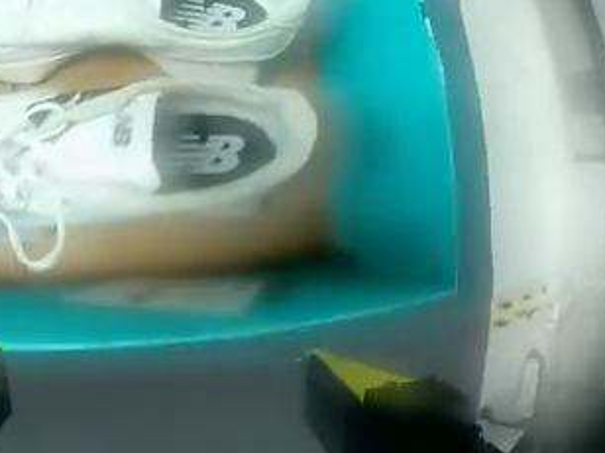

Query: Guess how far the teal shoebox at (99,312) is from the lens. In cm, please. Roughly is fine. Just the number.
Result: 19
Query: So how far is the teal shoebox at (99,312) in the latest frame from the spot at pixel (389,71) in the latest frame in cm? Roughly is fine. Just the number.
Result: 23
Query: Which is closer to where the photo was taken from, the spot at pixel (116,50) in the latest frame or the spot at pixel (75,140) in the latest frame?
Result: spot at pixel (75,140) in the latest frame
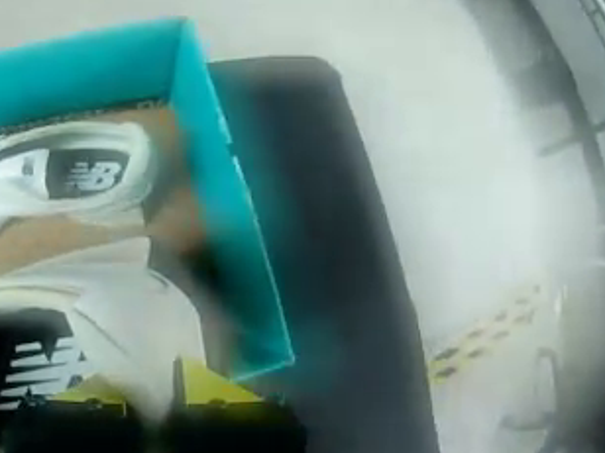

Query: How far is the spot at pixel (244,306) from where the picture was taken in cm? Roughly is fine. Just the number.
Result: 36
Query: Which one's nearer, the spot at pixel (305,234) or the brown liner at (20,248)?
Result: brown liner at (20,248)
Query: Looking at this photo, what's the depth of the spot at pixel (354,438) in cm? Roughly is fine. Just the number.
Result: 47
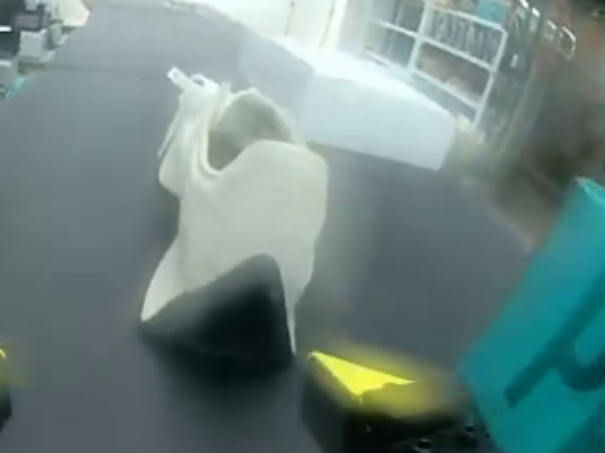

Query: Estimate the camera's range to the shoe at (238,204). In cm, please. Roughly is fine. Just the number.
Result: 19
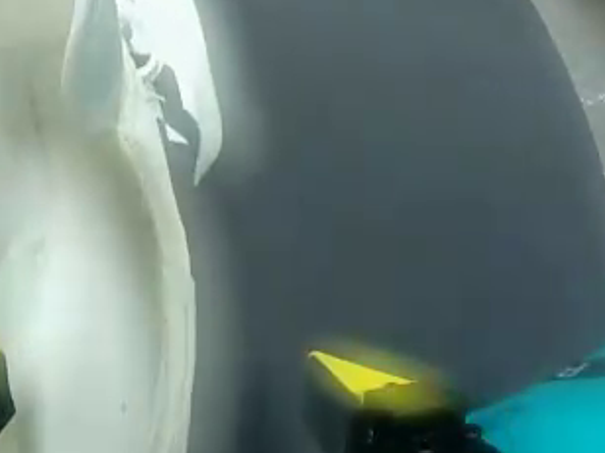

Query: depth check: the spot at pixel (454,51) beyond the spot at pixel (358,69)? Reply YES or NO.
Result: YES
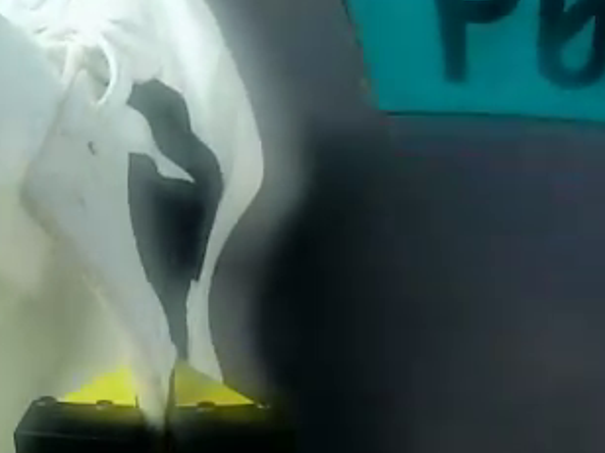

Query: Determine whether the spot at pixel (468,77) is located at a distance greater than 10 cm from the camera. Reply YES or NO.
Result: YES
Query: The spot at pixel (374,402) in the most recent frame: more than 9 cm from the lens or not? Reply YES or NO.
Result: YES
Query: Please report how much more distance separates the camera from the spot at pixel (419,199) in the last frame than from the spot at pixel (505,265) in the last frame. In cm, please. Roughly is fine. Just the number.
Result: 3
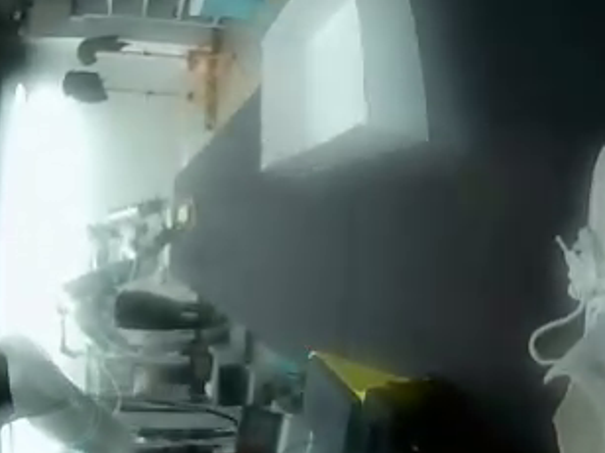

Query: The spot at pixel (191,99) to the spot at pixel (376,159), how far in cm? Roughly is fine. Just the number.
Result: 436
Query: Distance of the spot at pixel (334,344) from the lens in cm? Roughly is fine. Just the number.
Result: 70
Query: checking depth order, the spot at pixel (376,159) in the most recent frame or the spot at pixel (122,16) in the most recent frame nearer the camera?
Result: spot at pixel (376,159) in the most recent frame
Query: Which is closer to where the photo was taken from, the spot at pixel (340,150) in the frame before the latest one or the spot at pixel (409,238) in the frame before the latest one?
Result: spot at pixel (409,238) in the frame before the latest one
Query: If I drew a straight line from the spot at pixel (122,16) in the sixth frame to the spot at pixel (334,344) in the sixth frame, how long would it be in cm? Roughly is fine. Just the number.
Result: 486
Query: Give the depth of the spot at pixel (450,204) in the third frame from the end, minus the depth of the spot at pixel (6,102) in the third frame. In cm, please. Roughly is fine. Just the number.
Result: -14
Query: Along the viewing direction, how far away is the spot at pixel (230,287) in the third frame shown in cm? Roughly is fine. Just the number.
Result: 19
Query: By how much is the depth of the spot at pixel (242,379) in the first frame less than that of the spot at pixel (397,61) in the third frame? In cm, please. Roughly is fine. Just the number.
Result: 412
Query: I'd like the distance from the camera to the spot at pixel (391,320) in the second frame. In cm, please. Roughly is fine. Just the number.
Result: 51
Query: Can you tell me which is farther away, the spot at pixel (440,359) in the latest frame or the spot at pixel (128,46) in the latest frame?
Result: spot at pixel (128,46) in the latest frame
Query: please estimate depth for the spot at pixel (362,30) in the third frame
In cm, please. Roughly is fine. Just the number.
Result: 473
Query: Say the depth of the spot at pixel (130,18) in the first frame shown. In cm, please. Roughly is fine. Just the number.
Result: 20
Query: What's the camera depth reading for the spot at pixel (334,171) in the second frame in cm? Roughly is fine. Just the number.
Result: 51
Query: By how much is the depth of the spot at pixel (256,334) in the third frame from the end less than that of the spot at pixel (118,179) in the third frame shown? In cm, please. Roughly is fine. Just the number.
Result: 15
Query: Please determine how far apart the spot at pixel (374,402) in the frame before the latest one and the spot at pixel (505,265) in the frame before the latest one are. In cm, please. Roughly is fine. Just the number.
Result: 9
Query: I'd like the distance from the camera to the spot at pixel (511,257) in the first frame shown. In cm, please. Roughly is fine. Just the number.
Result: 158
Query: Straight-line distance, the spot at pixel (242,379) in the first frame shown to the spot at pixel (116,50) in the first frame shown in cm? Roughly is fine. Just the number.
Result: 29
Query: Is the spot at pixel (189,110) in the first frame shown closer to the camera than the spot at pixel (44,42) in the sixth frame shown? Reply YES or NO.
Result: YES
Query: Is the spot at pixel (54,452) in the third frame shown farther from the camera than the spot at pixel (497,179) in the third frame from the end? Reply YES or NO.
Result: NO
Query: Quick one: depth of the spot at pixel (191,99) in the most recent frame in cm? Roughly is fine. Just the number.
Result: 452
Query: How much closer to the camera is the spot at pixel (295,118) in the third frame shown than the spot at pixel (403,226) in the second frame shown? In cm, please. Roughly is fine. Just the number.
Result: 90
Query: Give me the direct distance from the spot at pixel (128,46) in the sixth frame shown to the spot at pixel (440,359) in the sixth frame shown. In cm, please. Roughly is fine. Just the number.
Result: 481
